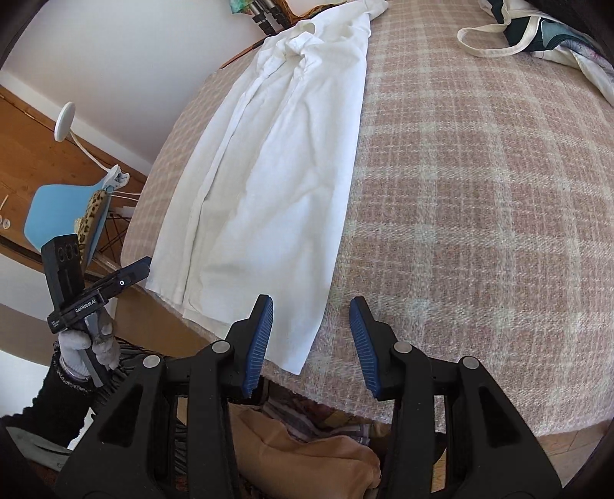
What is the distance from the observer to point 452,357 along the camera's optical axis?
3.58 inches

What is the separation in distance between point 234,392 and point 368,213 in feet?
0.388

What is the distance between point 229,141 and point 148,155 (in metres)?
1.550

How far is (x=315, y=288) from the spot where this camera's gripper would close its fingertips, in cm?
1.1

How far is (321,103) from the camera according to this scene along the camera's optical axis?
0.598 feet

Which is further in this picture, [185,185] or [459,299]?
[185,185]

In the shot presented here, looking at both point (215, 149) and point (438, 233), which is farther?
point (215, 149)

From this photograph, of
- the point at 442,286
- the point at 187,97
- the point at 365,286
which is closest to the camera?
the point at 442,286

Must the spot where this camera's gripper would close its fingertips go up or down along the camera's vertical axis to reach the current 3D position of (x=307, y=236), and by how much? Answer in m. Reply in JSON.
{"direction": "up", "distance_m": 0.040}

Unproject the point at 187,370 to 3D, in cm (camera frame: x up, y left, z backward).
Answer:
(-4.5, 4.2, -6.6)

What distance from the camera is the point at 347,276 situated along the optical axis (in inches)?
5.27

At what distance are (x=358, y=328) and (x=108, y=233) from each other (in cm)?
108.1

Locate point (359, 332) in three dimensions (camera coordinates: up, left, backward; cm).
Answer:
(-4.0, -2.2, -9.6)

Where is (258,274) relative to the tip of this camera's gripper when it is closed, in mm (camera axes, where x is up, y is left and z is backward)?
(14, 35, -27)

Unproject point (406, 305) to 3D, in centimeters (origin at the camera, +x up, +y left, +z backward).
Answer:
(-3.3, -5.1, -11.2)

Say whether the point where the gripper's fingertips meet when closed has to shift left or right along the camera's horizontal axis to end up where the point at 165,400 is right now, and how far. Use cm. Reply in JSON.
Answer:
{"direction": "left", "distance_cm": 4.6}

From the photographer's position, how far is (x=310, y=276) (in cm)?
13.8

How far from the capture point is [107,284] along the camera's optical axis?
194 mm

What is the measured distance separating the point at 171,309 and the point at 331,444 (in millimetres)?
347

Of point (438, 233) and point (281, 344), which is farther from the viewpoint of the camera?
point (281, 344)

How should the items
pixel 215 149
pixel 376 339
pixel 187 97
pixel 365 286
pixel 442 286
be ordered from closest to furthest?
pixel 376 339 → pixel 442 286 → pixel 365 286 → pixel 215 149 → pixel 187 97

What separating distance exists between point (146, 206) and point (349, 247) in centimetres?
43.0

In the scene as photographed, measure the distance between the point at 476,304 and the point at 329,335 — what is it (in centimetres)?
8.2

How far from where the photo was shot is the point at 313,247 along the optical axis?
14.2 cm

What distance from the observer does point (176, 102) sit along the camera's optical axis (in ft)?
2.492

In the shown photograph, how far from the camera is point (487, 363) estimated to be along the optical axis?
0.080 m

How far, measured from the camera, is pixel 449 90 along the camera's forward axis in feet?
0.440
